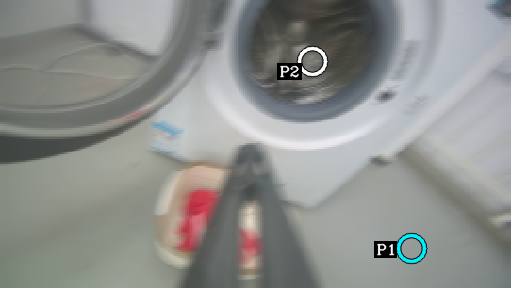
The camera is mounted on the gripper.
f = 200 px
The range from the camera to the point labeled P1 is 0.83m.
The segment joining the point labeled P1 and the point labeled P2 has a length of 0.92m.
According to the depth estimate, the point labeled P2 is 0.79m from the camera.
